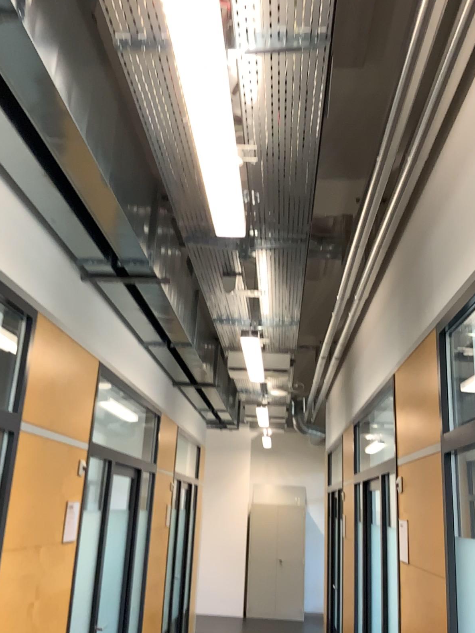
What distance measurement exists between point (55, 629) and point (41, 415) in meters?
1.16

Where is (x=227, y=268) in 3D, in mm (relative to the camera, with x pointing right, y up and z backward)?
(-62, 300, -3995)

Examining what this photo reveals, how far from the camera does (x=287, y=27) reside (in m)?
1.96

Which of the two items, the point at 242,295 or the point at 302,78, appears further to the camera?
the point at 242,295

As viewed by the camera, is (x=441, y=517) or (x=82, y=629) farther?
(x=82, y=629)

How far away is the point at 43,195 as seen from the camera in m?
2.77

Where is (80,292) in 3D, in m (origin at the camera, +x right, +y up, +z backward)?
(-0.88, 0.14, -3.60)

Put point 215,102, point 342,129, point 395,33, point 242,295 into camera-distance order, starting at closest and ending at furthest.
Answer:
point 215,102, point 395,33, point 342,129, point 242,295

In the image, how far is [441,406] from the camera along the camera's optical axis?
268 cm

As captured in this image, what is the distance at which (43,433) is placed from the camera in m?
3.14

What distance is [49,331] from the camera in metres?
3.16

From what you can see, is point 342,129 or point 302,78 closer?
point 302,78

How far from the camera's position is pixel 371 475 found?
177 inches

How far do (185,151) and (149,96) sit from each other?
11.1 inches

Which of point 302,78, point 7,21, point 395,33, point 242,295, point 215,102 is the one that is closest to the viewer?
point 7,21

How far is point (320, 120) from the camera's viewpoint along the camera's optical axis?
8.94ft

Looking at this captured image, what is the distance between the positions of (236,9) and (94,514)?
324 cm

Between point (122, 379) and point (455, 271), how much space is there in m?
2.75

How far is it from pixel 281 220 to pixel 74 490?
1872 mm

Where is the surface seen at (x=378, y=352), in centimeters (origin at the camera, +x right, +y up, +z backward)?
(98, -25, -451)

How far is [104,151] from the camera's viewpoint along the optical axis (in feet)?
8.49

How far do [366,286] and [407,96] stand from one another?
7.07ft

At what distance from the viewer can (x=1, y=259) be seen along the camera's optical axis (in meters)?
2.51
